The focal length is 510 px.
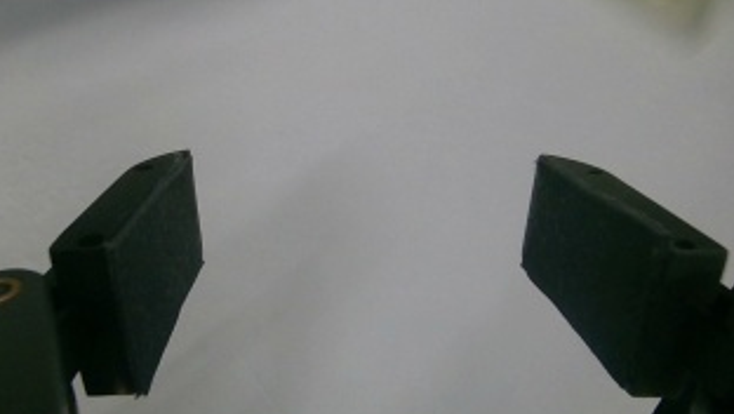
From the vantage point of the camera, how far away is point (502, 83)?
0.24 m

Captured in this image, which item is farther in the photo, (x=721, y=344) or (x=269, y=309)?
(x=269, y=309)

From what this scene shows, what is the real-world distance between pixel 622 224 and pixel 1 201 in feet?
0.52

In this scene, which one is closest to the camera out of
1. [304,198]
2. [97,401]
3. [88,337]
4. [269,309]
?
[88,337]

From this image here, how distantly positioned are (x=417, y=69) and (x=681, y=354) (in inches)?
6.74

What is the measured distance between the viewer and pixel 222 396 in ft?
0.46

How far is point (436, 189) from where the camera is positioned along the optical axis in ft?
0.66

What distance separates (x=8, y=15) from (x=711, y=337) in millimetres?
220

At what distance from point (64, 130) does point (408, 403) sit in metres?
0.14

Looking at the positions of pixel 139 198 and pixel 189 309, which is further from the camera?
pixel 189 309

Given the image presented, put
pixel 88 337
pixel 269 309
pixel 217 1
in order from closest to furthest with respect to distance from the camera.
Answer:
pixel 88 337, pixel 269 309, pixel 217 1

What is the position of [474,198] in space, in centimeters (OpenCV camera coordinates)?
(4.2, -0.3, 20.5)

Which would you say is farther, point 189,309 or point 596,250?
point 189,309

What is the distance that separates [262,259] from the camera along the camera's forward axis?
0.16 meters

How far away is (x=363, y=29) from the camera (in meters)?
0.23

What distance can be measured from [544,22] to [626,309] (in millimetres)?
232

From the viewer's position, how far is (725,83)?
31.0 centimetres

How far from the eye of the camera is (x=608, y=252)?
0.09 metres

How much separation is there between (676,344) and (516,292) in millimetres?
110

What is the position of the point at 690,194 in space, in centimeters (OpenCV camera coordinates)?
(15.3, -0.6, 25.2)

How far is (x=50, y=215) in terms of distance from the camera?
0.15 m

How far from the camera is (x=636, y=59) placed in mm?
291

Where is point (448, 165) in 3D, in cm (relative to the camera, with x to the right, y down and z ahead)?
(3.2, -1.7, 20.9)
